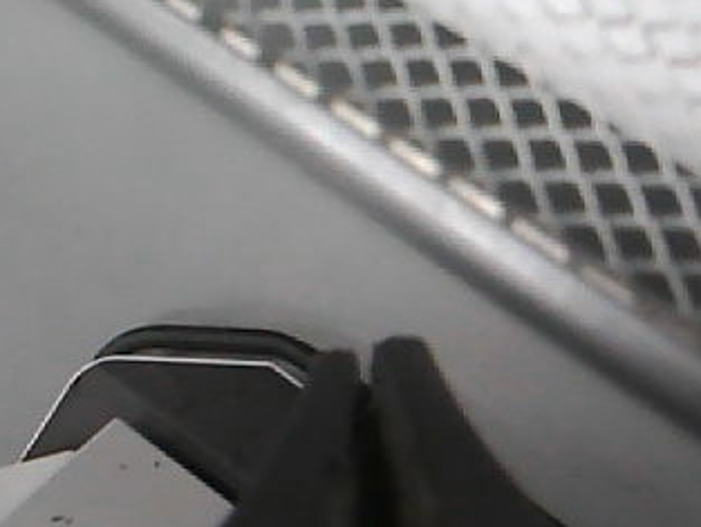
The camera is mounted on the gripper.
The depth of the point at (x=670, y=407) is 20cm.
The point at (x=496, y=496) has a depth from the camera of 9cm.
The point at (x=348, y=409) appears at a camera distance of 10cm.
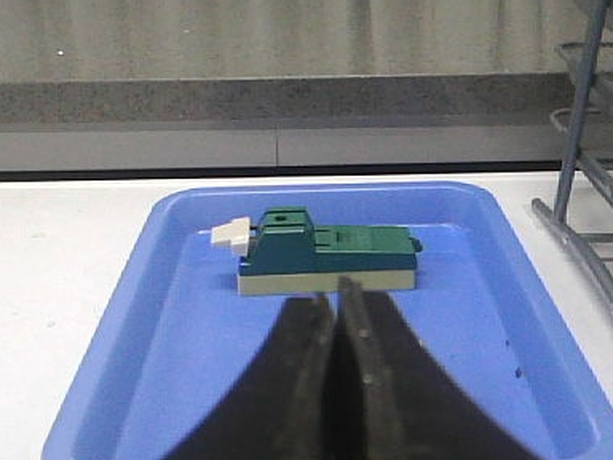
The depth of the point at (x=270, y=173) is 74cm.
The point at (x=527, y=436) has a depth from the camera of 40cm.
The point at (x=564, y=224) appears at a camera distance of 58cm.
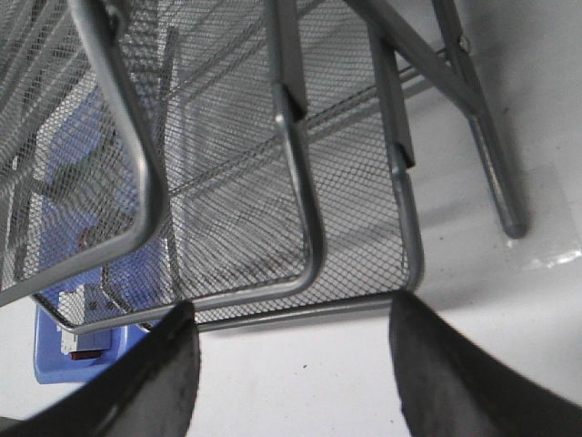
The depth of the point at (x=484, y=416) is 6cm.
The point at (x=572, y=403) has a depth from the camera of 7cm.
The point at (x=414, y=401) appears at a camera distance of 10cm.
